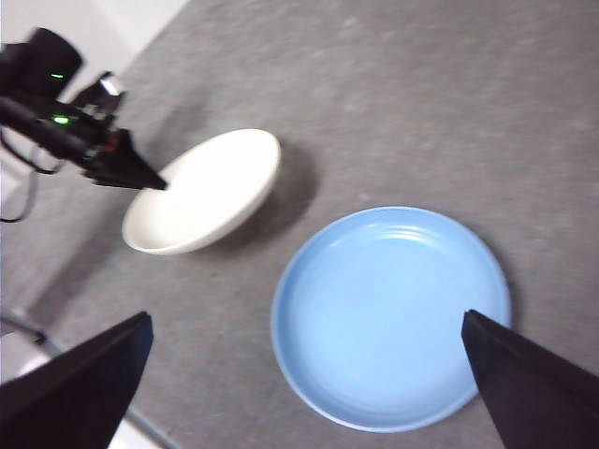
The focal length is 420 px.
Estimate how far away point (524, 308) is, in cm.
34.5
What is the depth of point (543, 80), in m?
0.455
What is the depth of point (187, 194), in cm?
52.4
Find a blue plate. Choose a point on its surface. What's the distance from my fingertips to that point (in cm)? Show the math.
Where the fingertips would meet: pixel (310, 324), depth ≈ 12.3 cm
Blue plate: pixel (394, 319), depth ≈ 37.0 cm
Forward = object depth − fingertip depth = 37.0 − 12.3 = 24.7 cm
Right of the fingertips ≈ 7.6 cm
Down from the fingertips ≈ 5.5 cm
Total distance = √(forward² + right² + down²) = √(24.7² + 7.6² + 5.5²) = 26.4 cm
